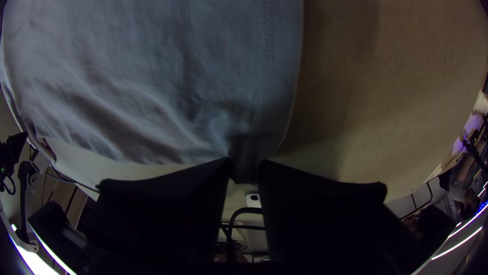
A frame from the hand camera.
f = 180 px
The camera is 0.074 m above the tabletop.
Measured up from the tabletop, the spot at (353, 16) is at 0.000 m.
